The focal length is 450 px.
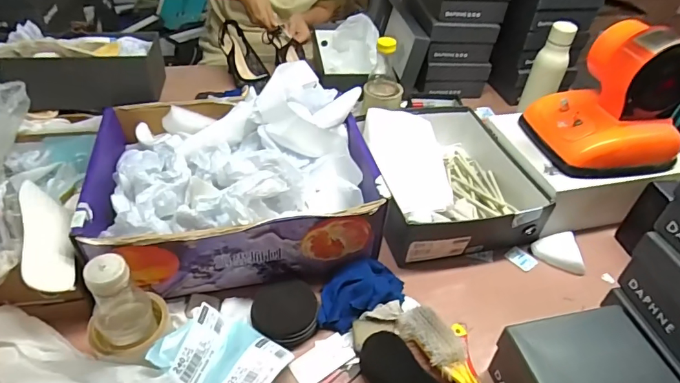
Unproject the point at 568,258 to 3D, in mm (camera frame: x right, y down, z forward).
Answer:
(366, 107, 723)

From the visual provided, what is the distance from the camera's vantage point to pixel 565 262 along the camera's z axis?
2.378 feet

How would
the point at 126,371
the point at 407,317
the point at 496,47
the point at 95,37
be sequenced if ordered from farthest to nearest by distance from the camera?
the point at 496,47 > the point at 95,37 > the point at 407,317 > the point at 126,371

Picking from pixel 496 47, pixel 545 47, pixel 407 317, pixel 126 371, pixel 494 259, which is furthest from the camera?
pixel 496 47

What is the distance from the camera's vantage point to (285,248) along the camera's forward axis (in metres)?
0.63

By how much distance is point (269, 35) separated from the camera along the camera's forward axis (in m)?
1.13

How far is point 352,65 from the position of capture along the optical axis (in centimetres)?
115.1

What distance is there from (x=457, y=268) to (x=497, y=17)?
0.60 meters

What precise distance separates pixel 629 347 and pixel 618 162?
31.3 cm

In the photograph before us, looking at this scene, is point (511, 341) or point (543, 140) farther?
point (543, 140)

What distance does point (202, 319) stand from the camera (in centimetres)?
57.5

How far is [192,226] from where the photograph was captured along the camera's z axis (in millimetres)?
622

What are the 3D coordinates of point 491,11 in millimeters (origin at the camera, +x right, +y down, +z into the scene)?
(334, -396, 994)

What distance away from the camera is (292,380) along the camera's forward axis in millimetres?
573

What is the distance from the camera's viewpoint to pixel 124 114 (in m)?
0.76

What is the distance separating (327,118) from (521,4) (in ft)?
1.79

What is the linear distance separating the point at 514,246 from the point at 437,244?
0.489ft

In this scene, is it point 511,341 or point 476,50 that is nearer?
point 511,341

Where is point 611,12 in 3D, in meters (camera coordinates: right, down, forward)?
(1.381, -0.908, 2.293)

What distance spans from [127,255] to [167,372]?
14.8 cm

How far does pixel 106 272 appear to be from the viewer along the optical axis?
455mm

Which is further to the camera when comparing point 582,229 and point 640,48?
point 582,229

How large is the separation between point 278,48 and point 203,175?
0.56 metres
